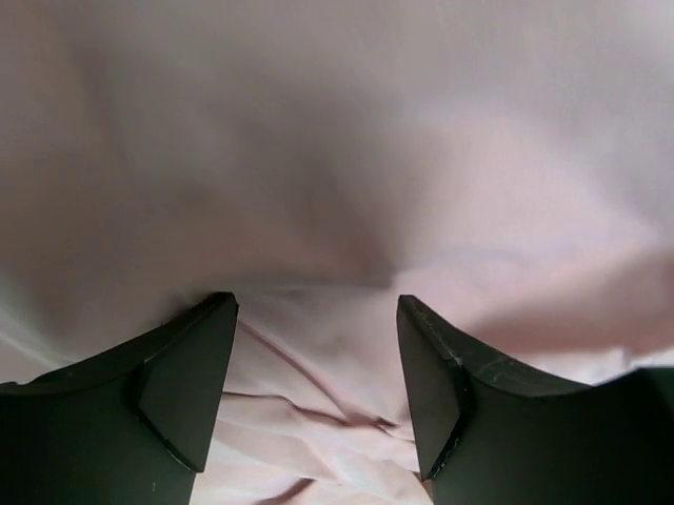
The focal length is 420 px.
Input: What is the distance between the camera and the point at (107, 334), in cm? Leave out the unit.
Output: 15.5
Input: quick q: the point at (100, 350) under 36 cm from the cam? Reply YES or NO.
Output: YES.
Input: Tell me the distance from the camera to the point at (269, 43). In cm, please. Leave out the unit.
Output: 9.7
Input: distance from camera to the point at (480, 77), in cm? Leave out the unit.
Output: 11.0
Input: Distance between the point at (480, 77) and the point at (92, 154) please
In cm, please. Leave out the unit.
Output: 10.6
